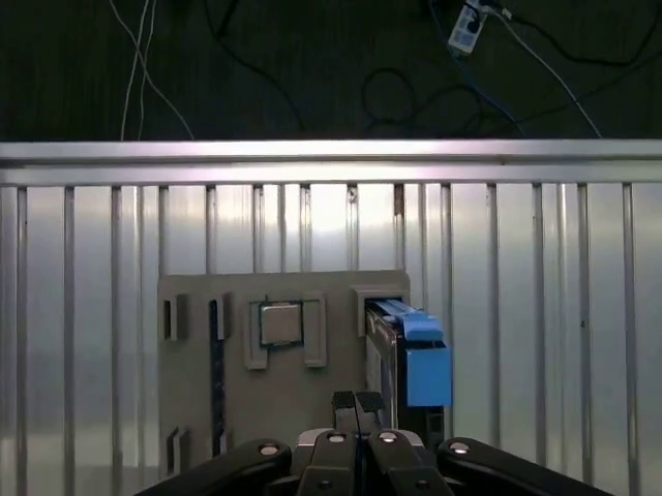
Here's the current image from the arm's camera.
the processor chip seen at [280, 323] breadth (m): 0.032
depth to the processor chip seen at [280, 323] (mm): 327
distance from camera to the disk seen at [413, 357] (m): 0.187
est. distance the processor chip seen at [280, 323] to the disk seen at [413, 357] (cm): 16.0
